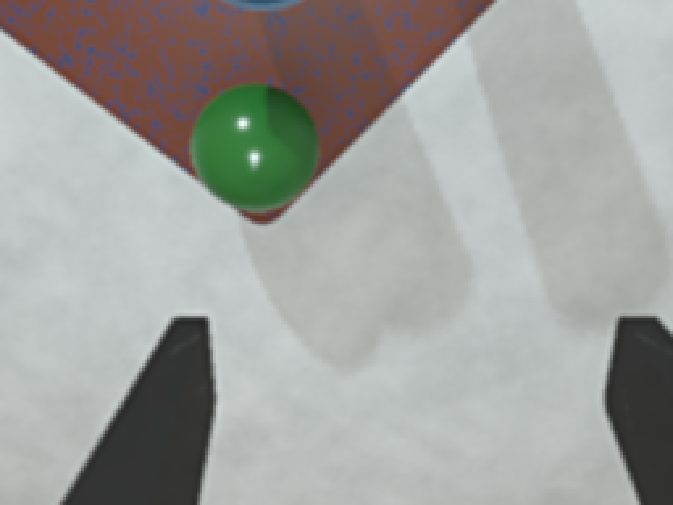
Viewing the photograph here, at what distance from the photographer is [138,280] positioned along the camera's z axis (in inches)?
19.87

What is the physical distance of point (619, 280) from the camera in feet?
1.720

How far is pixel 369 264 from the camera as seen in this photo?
0.508 m

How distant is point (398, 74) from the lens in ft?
1.458

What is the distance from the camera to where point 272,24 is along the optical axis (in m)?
0.426

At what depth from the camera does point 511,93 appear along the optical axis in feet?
1.490

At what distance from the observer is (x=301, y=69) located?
0.440 meters

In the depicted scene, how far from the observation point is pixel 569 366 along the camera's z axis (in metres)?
0.558
